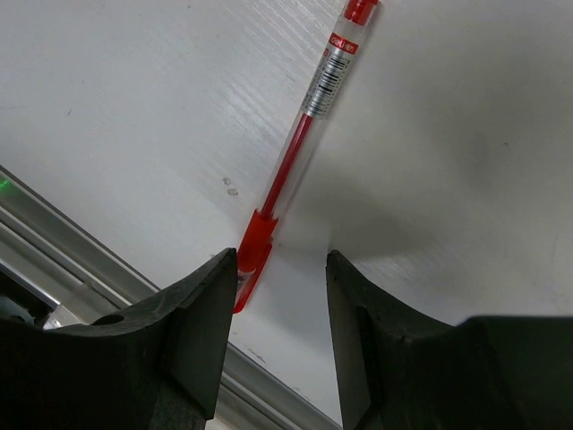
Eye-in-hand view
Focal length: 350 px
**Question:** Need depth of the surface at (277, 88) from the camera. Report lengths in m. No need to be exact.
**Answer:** 0.12 m

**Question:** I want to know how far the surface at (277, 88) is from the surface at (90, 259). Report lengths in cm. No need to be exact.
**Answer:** 15 cm

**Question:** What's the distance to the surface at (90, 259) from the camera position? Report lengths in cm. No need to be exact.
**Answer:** 20 cm

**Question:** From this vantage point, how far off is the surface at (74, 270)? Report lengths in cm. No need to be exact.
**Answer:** 21 cm

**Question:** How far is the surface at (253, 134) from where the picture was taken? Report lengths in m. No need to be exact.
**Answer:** 0.13 m

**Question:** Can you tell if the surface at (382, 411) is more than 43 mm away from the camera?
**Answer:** yes

